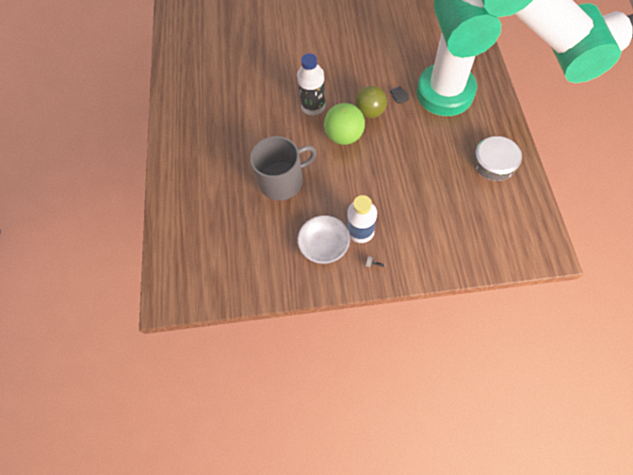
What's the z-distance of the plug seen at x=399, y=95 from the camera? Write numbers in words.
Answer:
ninety-eight centimetres
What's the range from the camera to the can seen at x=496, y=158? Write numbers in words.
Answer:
eighty-eight centimetres
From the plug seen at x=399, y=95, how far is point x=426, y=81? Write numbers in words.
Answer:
six centimetres
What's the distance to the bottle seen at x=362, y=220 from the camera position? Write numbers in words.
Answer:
seventy-nine centimetres
